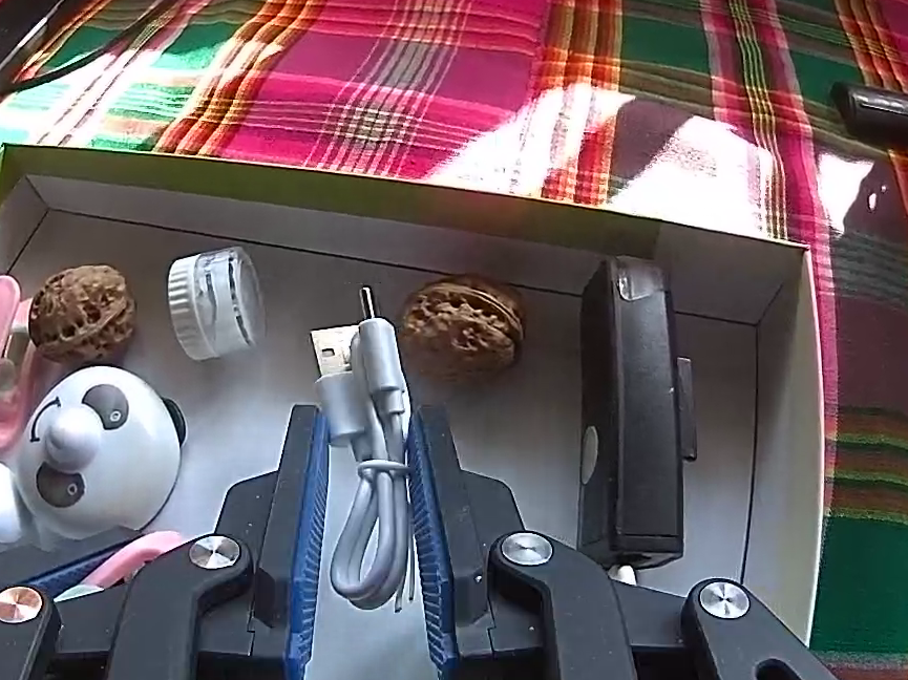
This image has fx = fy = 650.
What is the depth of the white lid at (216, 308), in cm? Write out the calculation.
Physical size ≈ 2.6 cm
Endpoints: (204, 253), (226, 354)
Apparent size = √((226 - 204)² + (354 - 253)²) = 103 px
Depth = focal length · physical size / apparent size = 650 · 2.6 / 103 = 16.4 cm
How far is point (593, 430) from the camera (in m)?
0.126
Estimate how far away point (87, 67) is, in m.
0.283
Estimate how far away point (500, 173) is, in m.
0.195
